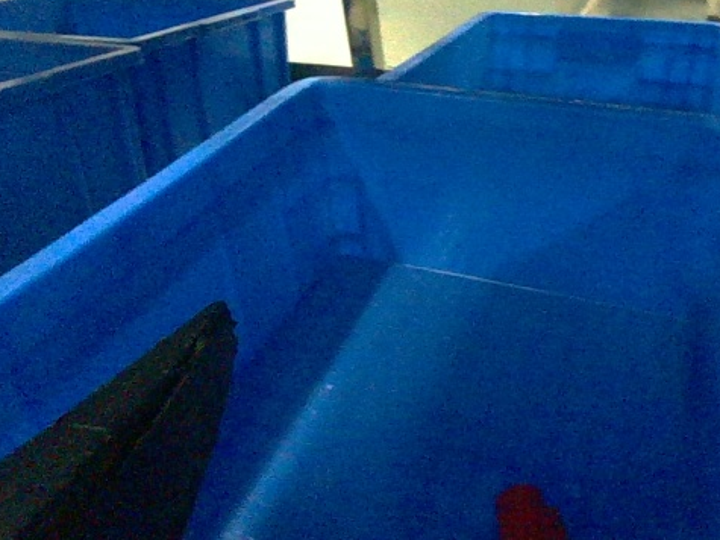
fingers closest to the red block or the blue box:
The red block.
